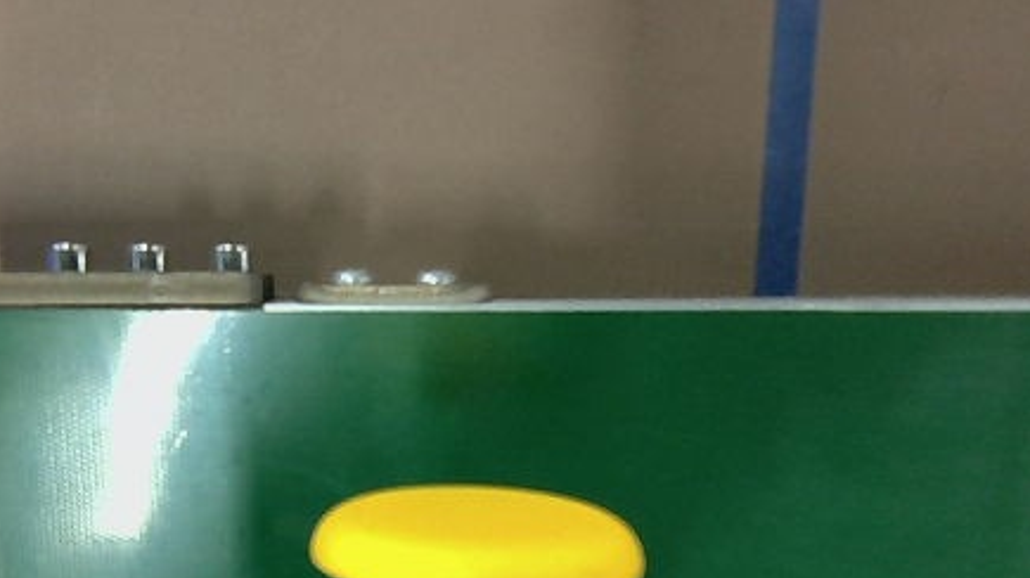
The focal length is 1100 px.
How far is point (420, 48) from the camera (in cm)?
24.6
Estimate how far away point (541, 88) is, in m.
0.25
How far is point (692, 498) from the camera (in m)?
0.20
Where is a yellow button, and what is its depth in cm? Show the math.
Position in the image: (491, 567)
Endpoints: (316, 566), (642, 566)
Span in the image = 642 − 316 = 326 px
Actual span ≈ 4.3 cm
Distance from the camera = focal length × actual span / span in the image = 1100 × 4.3 / 326 = 14.5 cm
